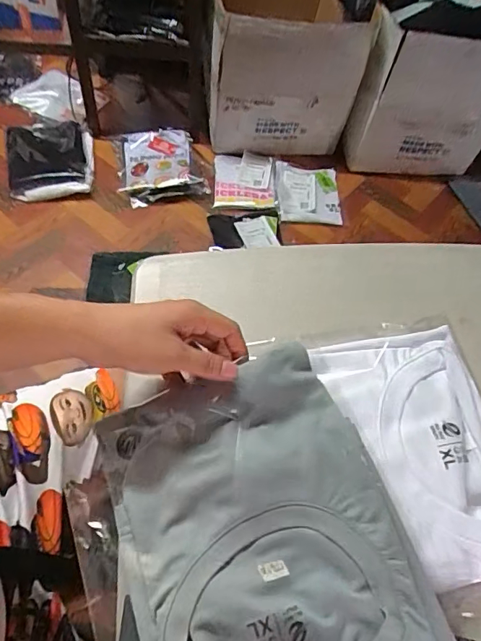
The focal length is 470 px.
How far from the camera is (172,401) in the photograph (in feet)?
1.253

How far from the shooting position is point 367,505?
35.6 cm

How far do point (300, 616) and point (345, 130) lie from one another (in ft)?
4.861

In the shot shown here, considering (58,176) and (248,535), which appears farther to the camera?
(58,176)

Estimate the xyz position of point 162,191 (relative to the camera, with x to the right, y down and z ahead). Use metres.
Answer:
(-0.243, -0.400, 1.456)

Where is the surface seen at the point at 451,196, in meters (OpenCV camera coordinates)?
(0.697, -0.410, 1.554)

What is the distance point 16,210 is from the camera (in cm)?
148.6

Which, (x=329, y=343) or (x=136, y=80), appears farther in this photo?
(x=136, y=80)

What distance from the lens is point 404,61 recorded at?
1.240 metres

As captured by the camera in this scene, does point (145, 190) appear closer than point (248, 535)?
No

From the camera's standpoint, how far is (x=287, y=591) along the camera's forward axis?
32.5cm

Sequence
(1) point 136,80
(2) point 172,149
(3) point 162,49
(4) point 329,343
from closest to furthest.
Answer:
(4) point 329,343
(3) point 162,49
(2) point 172,149
(1) point 136,80

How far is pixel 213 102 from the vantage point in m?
1.453

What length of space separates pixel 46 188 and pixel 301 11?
1.140 metres

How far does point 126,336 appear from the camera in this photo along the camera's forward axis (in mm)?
342

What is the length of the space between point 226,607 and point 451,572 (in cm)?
17.7

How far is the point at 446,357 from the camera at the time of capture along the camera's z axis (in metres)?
0.449

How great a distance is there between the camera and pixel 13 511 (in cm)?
46.4

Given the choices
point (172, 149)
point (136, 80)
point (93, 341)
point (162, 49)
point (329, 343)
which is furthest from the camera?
point (136, 80)

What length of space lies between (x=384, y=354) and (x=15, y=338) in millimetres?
320

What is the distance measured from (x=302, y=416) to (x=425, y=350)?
15.4 cm

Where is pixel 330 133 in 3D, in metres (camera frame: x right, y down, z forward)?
(0.294, -0.610, 1.534)

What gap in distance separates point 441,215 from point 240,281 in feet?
4.154
